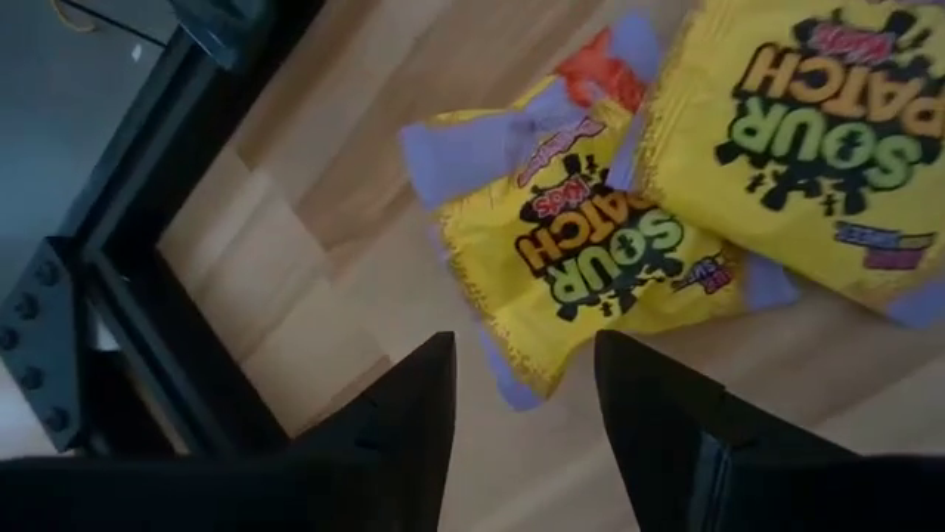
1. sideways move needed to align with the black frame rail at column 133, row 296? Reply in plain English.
Close to 5.0 inches left.
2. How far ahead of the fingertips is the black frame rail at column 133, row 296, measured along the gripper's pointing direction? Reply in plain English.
Roughly 2.1 inches.
